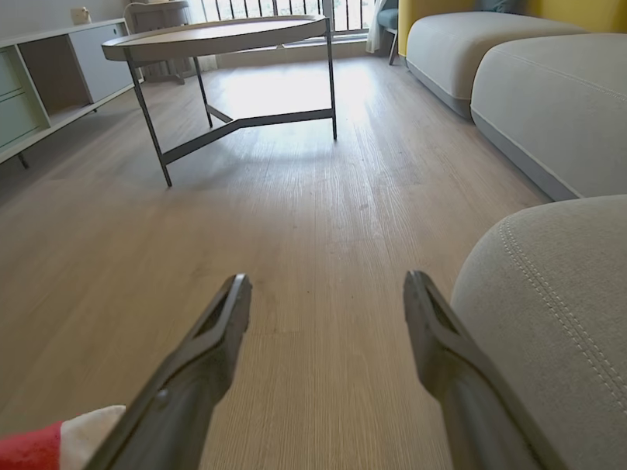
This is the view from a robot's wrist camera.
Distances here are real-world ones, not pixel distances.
If I drew a straight line from the point at (246, 147) to the point at (112, 286), how long would it be?
0.86 metres
depth of the point at (77, 82)
1.80 metres
what is distance of the point at (12, 198) to the camera
1.46 metres
Which object has the greater depth, the point at (112, 286) or the point at (602, 229)?
the point at (112, 286)
Determine whether the point at (172, 91) or the point at (451, 63) is closer to the camera.
the point at (451, 63)
Please report the distance between the lens and the point at (246, 147).
1.61 metres
how far apart the point at (451, 63) and the point at (172, 91)
1.93 metres
